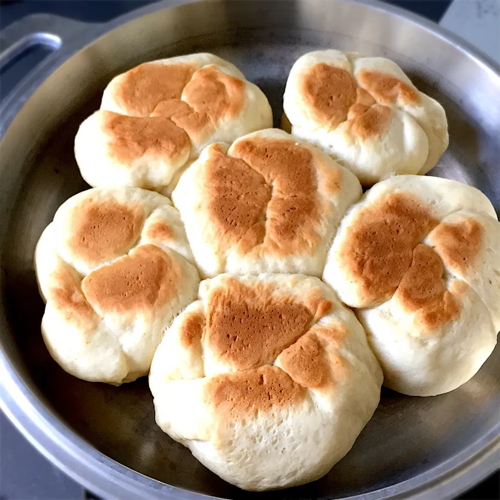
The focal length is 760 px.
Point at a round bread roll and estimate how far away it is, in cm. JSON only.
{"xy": [265, 379], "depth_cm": 29.4}
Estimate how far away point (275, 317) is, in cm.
30.6
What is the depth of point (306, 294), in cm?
31.1
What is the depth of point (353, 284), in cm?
31.3
